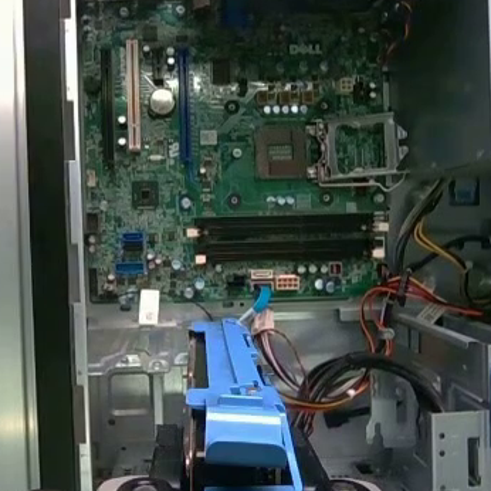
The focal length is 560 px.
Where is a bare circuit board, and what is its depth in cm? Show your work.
Location: (230, 139)
Edges: (235, 30), (241, 296)
Size in pixels = √((241 − 235)² + (296 − 30)²) = 266 px
Physical size ≈ 21.4 cm
Distance = focal length × physical size ÷ size in pixels = 560 × 21.4 ÷ 266 = 45.1 cm
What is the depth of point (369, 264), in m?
0.456
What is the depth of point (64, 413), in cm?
29.6
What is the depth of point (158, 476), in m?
0.119
